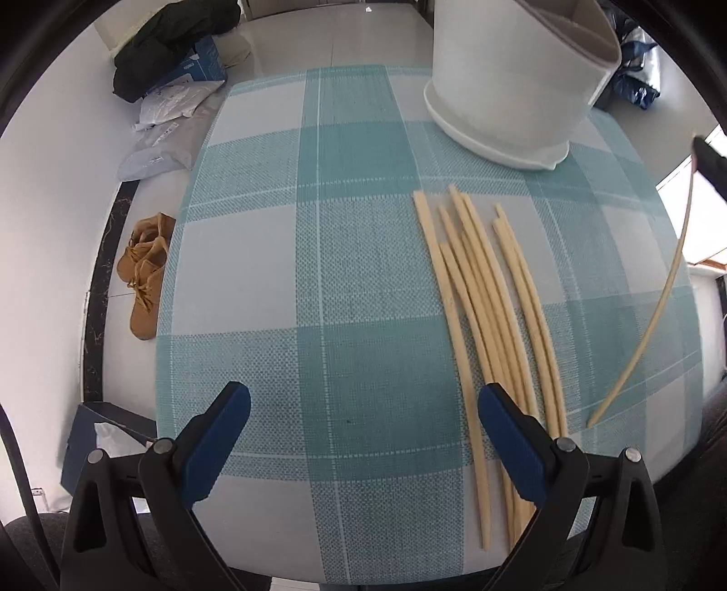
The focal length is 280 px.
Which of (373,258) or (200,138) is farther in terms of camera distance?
(200,138)

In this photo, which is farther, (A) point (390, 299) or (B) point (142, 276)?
(B) point (142, 276)

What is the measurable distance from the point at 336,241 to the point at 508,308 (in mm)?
93

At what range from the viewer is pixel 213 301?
0.133m

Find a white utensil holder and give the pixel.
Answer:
(513, 81)

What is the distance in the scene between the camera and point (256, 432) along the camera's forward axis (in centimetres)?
11.7

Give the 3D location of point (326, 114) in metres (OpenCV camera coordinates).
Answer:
(-0.026, -0.142, 0.166)

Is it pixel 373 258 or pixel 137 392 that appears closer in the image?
pixel 373 258

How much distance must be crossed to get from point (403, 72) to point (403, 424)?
0.900 ft

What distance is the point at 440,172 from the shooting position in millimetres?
150

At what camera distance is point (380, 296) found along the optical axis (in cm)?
13.2

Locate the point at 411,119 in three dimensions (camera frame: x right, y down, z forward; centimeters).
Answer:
(3.5, -13.5, 16.3)

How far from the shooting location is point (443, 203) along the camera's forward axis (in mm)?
144

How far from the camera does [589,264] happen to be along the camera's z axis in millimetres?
133

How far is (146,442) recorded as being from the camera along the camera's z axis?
38.8cm

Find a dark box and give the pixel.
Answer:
(104, 436)

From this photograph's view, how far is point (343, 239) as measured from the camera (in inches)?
5.52

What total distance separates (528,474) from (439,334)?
0.252 ft

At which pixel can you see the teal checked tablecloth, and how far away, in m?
[341, 272], 0.136 m

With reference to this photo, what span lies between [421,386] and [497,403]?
0.039 meters
